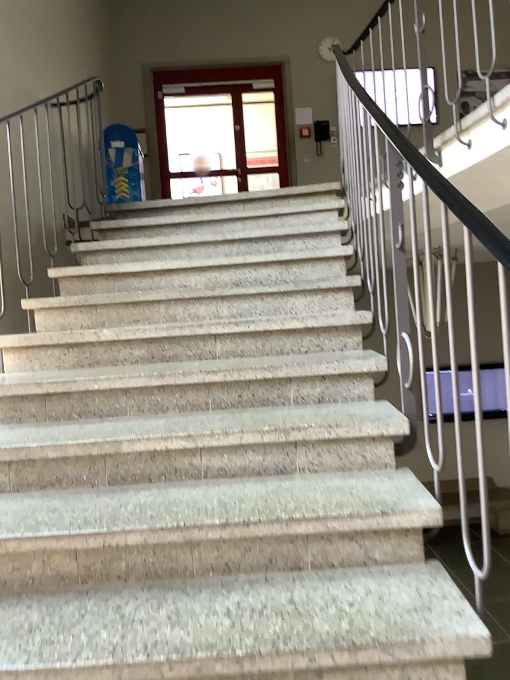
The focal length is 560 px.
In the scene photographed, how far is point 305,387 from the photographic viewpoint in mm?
2105

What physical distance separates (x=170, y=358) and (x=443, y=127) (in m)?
1.72

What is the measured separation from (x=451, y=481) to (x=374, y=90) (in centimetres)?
260

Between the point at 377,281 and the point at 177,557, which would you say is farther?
the point at 377,281

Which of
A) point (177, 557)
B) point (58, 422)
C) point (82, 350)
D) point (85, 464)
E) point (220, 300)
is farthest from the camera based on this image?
point (220, 300)

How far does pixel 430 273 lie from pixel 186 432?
2.93ft

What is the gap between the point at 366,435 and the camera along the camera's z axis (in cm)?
174

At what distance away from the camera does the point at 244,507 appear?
5.13ft

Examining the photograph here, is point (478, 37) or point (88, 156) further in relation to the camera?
point (88, 156)

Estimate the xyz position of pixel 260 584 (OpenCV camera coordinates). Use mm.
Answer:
(16, 635, 1425)

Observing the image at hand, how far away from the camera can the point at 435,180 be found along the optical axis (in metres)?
1.08

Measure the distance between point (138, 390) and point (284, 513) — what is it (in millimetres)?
825

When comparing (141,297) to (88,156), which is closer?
(141,297)

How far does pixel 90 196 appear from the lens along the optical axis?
4.03 meters

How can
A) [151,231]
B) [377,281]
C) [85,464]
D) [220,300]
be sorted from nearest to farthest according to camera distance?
[85,464], [377,281], [220,300], [151,231]

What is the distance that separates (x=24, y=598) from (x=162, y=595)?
356mm

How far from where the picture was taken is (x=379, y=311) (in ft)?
7.03

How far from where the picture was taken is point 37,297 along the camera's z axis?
9.86 feet

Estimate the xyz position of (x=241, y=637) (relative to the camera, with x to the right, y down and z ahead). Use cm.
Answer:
(-3, 66, 123)

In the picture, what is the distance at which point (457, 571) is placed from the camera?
4.62 ft

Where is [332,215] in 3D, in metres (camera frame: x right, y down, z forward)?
(0.47, -0.71, 3.39)

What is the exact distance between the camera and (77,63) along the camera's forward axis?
4.91 metres

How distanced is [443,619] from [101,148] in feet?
12.2
